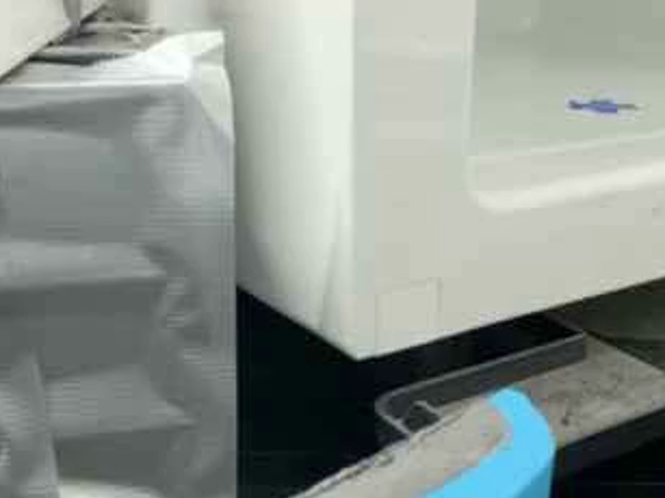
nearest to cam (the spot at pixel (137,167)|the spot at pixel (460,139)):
spot at pixel (137,167)
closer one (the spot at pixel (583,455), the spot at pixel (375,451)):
spot at pixel (583,455)
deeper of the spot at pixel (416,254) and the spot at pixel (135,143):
spot at pixel (416,254)
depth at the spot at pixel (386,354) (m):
0.26
